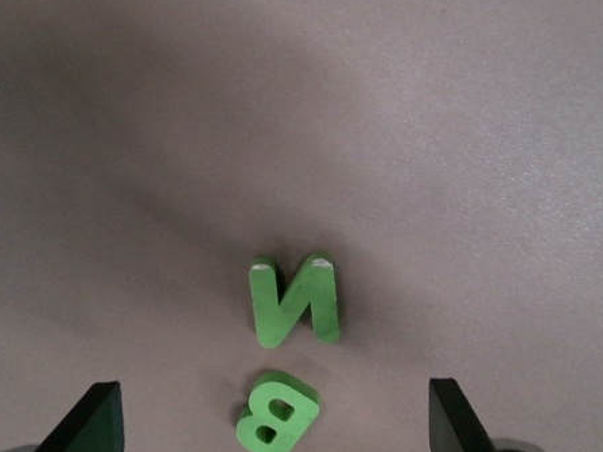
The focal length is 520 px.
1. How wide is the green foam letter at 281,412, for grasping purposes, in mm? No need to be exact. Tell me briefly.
I'd put it at 24 millimetres.
